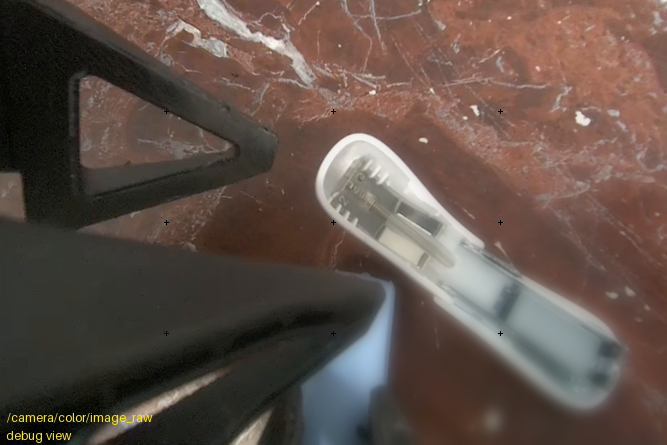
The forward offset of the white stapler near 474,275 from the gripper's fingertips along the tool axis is 3.6 centimetres.
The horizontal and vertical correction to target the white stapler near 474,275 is 4.9 centimetres to the right and 0.9 centimetres up.
